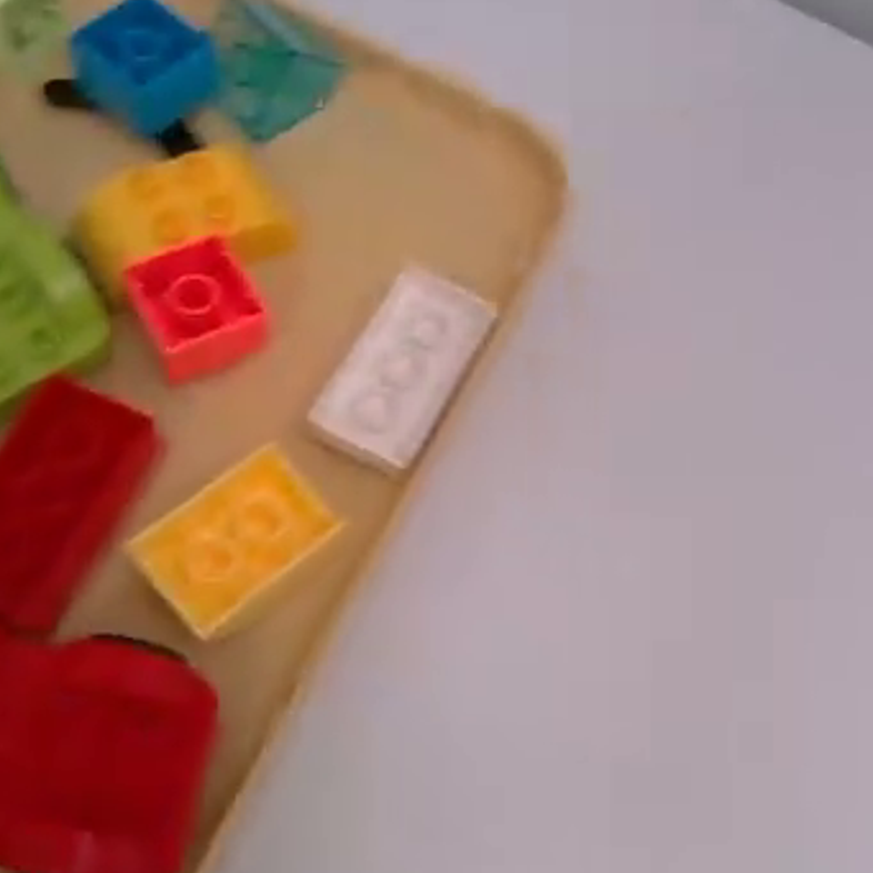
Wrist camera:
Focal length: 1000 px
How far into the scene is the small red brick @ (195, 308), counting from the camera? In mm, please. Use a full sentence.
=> From the viewpoint of this photo, the small red brick @ (195, 308) is 294 millimeters away.
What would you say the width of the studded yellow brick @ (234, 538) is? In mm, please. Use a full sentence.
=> From the image, the width of the studded yellow brick @ (234, 538) is estimated at 33 millimeters.
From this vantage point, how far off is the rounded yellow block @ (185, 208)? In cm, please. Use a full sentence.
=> Relative to the camera, the rounded yellow block @ (185, 208) sits at a depth of 30 centimeters.
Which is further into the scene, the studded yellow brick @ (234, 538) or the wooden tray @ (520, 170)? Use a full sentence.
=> Of the studded yellow brick @ (234, 538) and the wooden tray @ (520, 170), the more distant from the viewpoint is the wooden tray.
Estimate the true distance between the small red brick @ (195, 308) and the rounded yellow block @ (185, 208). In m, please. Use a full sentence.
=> The actual distance between the small red brick @ (195, 308) and the rounded yellow block @ (185, 208) is close to 0.03 meters.
